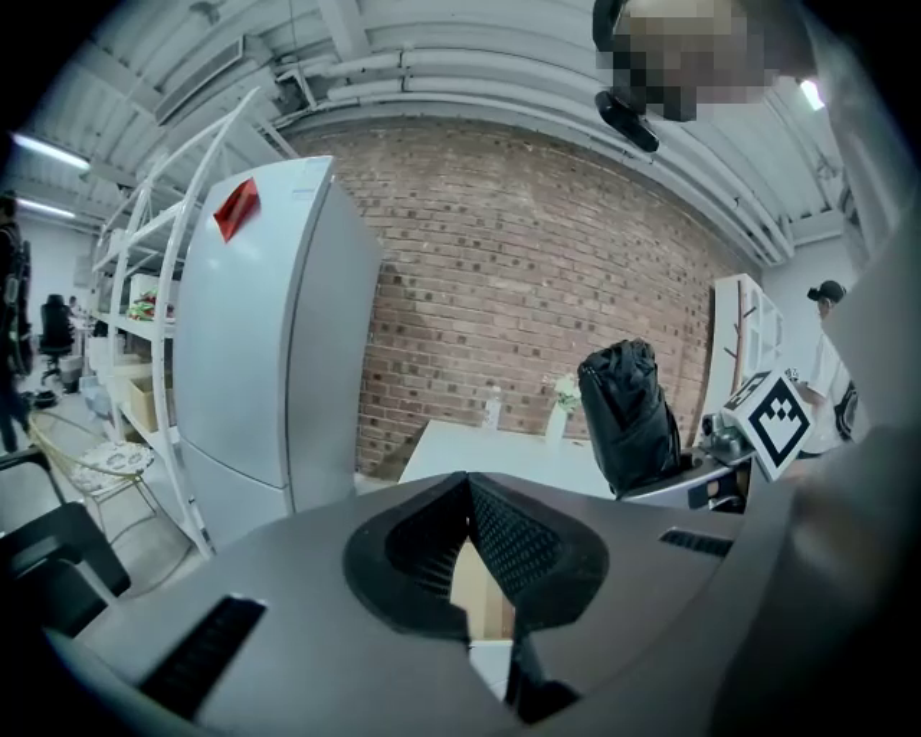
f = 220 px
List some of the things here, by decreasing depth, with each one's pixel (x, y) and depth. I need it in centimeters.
clear plastic bottle: [492, 410], 89.4 cm
white flower vase: [557, 421], 87.5 cm
black backpack: [635, 438], 15.1 cm

